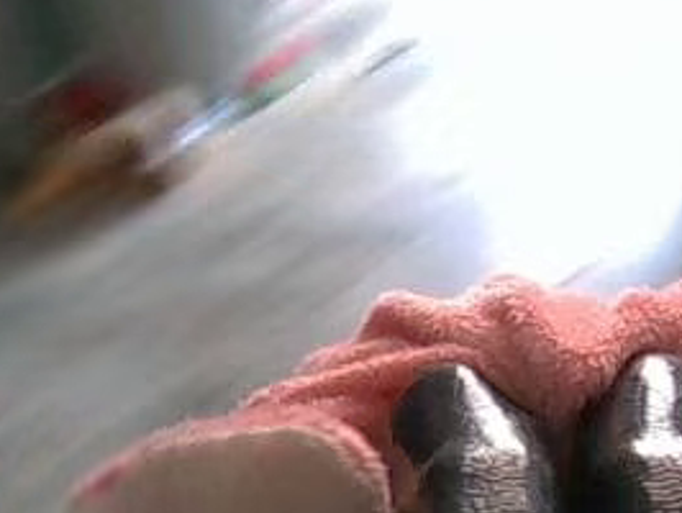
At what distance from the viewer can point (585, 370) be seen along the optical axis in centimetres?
8.9

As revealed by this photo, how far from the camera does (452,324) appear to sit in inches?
4.00

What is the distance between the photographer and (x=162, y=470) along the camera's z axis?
0.296ft

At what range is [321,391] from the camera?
0.10 meters

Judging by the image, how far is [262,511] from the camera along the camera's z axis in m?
0.08
